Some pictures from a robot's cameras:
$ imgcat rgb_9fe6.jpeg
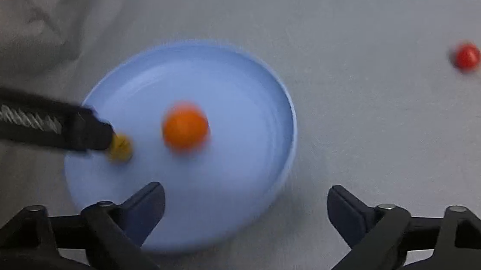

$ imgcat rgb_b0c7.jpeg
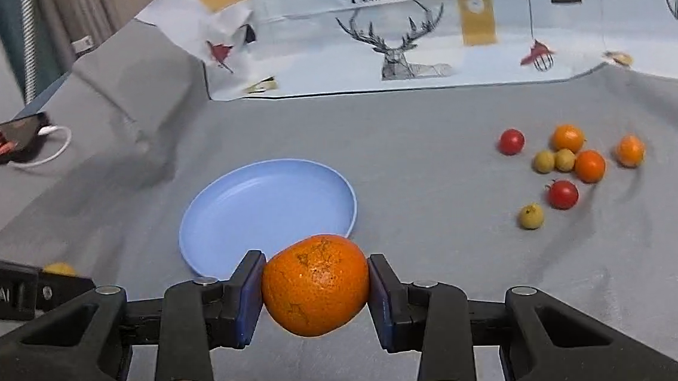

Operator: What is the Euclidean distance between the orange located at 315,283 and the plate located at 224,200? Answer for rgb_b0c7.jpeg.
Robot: From the orange located at 315,283 to the plate located at 224,200 it is 17.0 inches.
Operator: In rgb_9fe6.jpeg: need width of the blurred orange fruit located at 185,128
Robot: A gripper closing on the blurred orange fruit located at 185,128 needs an opening of about 1.5 inches.
